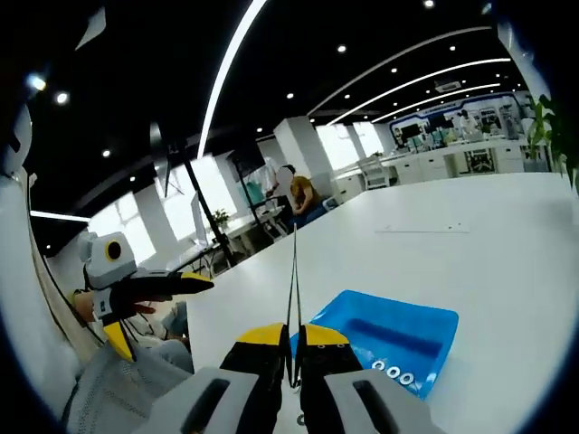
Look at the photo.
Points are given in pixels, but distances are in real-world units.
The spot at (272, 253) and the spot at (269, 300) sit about 32.5 cm from each other.
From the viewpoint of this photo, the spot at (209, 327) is 37.4 cm away.
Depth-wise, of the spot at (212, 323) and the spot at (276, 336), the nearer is the spot at (276, 336).
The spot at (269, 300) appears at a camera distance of 41.3 cm.
